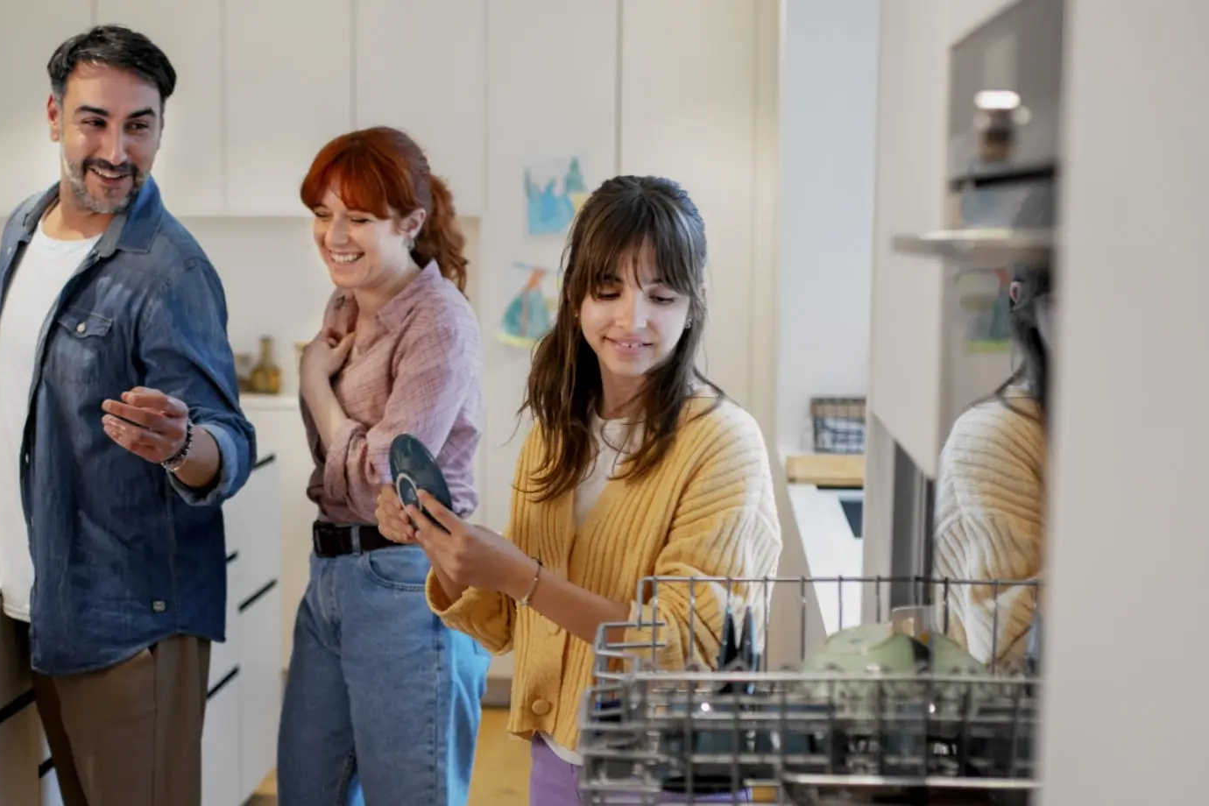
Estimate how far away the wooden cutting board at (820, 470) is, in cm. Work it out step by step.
Opposite edges: (785, 469), (865, 471)
Real size ≈ 17.5 cm
Apparent size = √((865 - 785)² + (471 - 469)²) = 80 px
Focal length ≈ 1620 px
Distance = focal length × real size / apparent size = 1620 × 17.5 / 80 = 354.4 cm
